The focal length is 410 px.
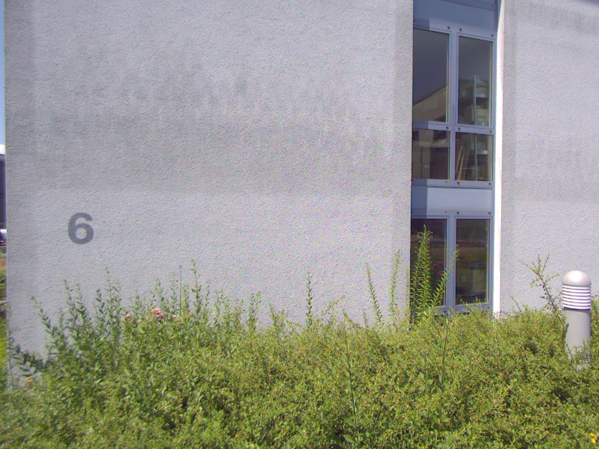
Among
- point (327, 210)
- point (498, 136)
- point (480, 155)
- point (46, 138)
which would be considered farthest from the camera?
point (480, 155)

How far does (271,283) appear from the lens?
250 inches

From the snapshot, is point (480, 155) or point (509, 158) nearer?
point (509, 158)

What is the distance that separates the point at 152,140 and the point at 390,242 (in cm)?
394

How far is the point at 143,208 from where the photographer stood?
5.85 meters

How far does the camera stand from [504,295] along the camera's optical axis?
7515 mm

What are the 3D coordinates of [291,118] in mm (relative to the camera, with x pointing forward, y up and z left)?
(6350, 1556, 106)

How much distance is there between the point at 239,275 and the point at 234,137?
1946 millimetres

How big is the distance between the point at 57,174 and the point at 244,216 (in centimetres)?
241

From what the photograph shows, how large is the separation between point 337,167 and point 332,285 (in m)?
1.81

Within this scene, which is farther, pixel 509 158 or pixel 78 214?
pixel 509 158

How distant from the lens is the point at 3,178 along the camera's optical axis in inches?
213

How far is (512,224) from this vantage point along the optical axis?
296 inches

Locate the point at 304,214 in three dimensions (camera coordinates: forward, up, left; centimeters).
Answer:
(646, 15, -8)

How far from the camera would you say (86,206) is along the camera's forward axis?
18.6ft

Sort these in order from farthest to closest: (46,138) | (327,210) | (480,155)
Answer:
(480,155), (327,210), (46,138)

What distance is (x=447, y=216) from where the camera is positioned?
730cm

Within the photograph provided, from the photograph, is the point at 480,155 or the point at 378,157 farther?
the point at 480,155

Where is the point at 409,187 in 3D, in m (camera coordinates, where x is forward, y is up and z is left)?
(7.11, 0.63, -1.93)

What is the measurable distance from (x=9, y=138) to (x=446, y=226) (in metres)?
6.60

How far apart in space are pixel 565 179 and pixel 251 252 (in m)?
6.33

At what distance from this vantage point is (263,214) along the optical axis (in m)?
6.28

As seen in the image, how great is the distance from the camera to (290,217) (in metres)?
6.44
